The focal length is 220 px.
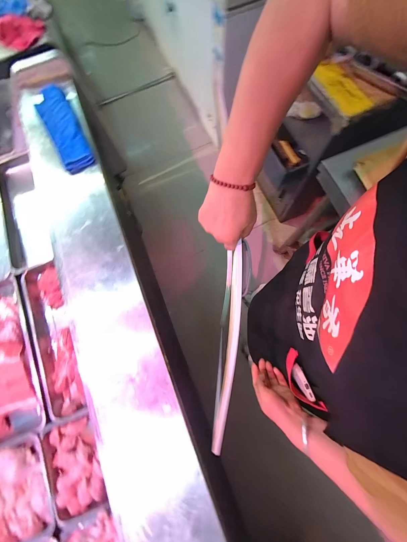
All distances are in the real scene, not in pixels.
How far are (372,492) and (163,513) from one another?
48.1 centimetres

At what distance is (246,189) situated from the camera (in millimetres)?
299

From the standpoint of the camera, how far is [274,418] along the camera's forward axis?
1.457 feet

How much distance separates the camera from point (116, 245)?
614 millimetres

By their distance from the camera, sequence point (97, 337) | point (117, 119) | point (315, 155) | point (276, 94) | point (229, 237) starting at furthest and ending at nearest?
point (117, 119) → point (315, 155) → point (97, 337) → point (229, 237) → point (276, 94)

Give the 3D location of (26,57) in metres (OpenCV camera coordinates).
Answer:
(-0.605, -0.732, 0.738)

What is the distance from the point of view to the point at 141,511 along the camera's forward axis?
1.586ft

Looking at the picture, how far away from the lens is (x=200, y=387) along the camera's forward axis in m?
1.098

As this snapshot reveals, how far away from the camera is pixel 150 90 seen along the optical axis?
5.770 feet

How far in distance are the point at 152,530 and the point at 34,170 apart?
3.840 ft

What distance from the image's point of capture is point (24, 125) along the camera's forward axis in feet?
2.455

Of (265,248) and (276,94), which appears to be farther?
(265,248)

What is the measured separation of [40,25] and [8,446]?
4.880ft

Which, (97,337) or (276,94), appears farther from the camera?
(97,337)

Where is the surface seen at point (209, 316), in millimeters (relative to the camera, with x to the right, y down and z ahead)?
(39, 297, 1418)

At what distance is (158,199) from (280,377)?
141.8 cm

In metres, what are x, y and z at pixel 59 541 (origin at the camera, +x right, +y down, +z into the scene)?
(-0.433, 0.814, 0.648)

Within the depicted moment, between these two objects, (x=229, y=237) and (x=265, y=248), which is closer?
(x=229, y=237)

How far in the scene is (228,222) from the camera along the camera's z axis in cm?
32.9

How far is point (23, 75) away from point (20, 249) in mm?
633

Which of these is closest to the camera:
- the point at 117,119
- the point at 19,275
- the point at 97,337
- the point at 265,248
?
the point at 97,337

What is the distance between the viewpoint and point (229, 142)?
11.05 inches

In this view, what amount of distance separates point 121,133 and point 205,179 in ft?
3.818
